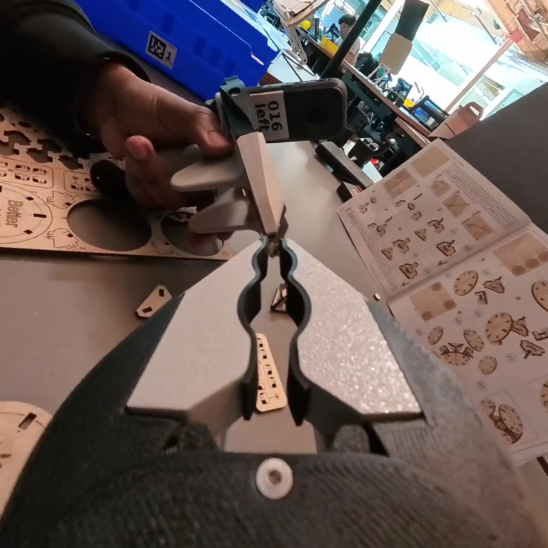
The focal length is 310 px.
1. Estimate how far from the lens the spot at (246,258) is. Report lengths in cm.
About 11.5 cm
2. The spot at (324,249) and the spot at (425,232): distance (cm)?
About 12.6 cm
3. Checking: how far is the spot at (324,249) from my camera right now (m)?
About 0.381 m
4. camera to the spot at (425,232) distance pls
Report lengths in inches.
About 14.8 in
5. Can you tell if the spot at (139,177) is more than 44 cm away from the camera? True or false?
False
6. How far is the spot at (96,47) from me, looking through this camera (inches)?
About 9.0 in
